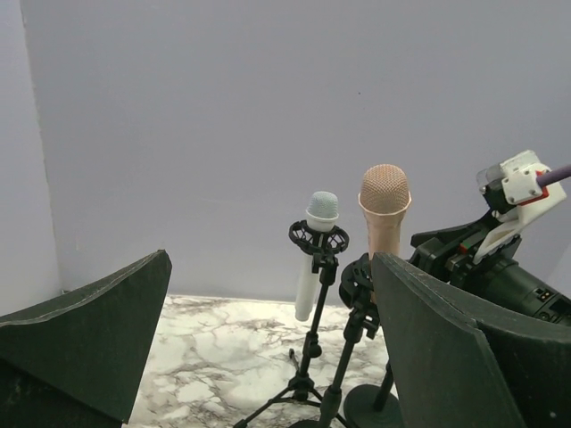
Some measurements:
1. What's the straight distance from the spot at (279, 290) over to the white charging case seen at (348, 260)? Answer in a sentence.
I don't see any white charging case in this image.
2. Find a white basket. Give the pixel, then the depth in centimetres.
I can't answer that: there isn't a white basket in the photo.
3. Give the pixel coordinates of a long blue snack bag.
I don't see a long blue snack bag.
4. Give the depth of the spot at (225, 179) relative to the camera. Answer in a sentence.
The distance from the camera to the spot at (225, 179) is 70.7 cm.
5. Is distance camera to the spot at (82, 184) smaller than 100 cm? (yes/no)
yes
